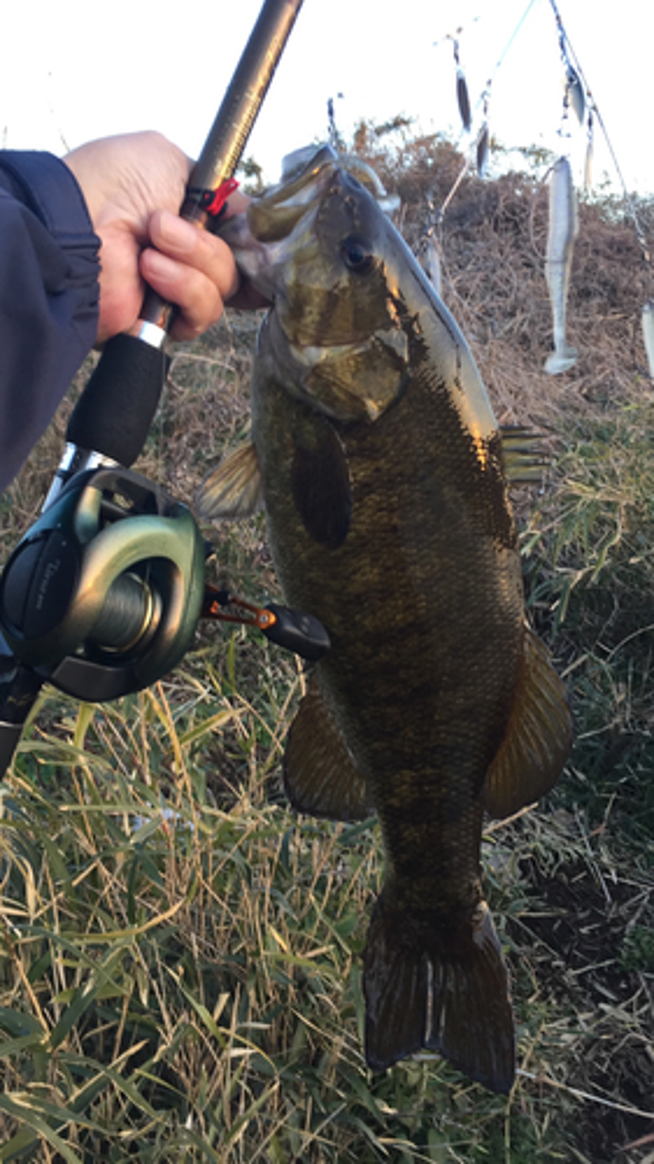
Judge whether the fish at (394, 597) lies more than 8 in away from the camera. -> yes
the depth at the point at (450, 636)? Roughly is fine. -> It's 17 in away.
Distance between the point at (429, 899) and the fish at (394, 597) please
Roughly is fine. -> They're about 6 in apart.
